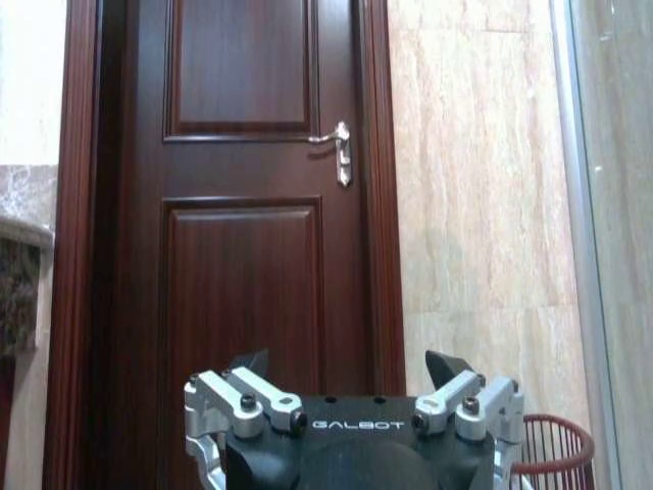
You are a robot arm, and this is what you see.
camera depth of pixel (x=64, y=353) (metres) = 0.757
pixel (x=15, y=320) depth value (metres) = 0.704
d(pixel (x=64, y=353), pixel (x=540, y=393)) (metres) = 1.168
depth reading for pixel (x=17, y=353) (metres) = 0.711
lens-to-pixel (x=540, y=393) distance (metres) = 0.869
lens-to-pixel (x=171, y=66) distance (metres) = 0.972
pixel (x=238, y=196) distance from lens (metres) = 0.952
